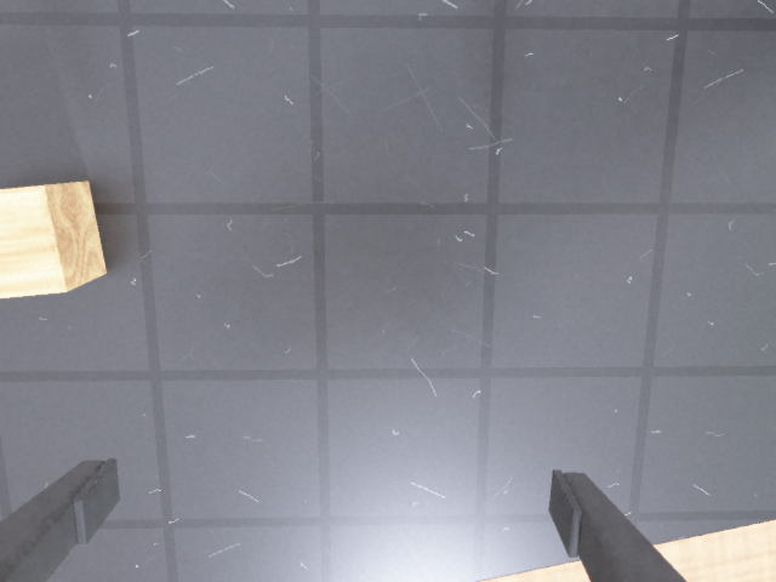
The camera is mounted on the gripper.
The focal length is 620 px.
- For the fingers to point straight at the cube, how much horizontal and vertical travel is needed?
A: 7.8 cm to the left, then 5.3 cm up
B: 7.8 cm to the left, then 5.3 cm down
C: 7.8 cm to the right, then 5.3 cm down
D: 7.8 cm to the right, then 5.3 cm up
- A
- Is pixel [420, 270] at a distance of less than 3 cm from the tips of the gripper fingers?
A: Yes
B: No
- B
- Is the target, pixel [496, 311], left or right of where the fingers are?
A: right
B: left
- A
